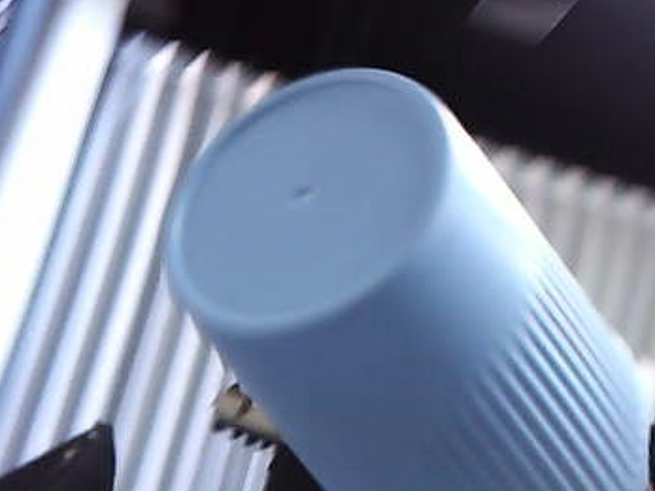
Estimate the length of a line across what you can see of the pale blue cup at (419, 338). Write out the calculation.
Real size ≈ 6.3 cm
Opposite edges: (285, 438), (548, 243)
Apparent size = √((548 − 285)² + (438 − 243)²) = 327 px
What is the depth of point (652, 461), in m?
0.134
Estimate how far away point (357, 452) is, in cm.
16.2
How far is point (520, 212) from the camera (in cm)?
16.4
